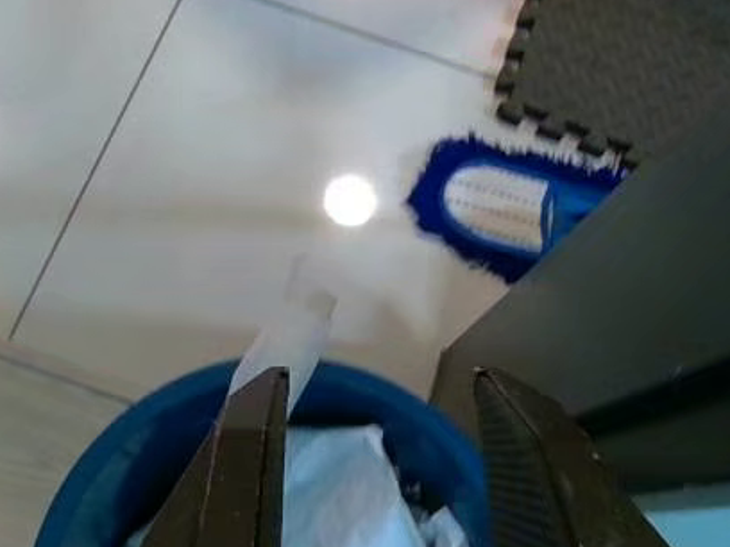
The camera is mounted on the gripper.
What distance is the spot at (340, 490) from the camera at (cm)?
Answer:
~45.1 centimeters.
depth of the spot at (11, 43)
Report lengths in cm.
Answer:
~80.1 centimeters.
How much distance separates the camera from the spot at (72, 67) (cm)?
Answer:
~80.2 centimeters.
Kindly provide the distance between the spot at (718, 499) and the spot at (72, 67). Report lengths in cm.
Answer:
~77.2 centimeters.
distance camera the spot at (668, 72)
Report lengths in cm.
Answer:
~90.9 centimeters.
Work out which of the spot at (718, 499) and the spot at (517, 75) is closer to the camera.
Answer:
The spot at (718, 499).
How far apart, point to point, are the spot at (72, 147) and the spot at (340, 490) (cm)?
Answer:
~51.5 centimeters.
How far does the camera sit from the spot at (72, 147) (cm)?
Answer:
~76.8 centimeters.
